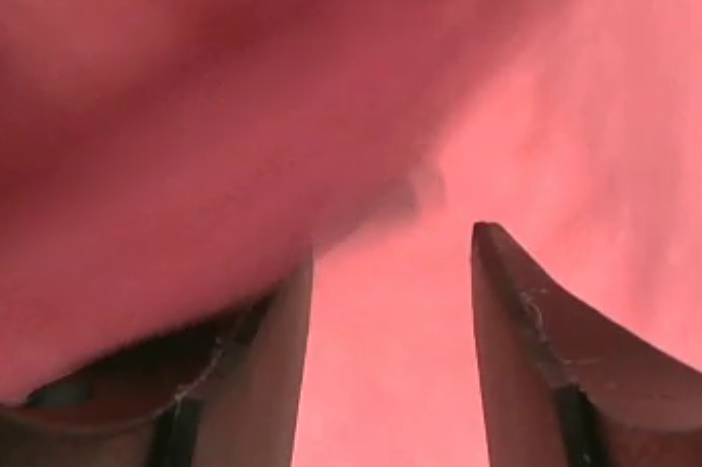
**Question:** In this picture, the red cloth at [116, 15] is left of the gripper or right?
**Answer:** Hmm, left.

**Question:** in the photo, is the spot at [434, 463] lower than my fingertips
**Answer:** Yes.

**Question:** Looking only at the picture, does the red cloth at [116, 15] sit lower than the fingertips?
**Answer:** No.

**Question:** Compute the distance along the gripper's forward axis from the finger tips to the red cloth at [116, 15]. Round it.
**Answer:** 1 cm ahead.

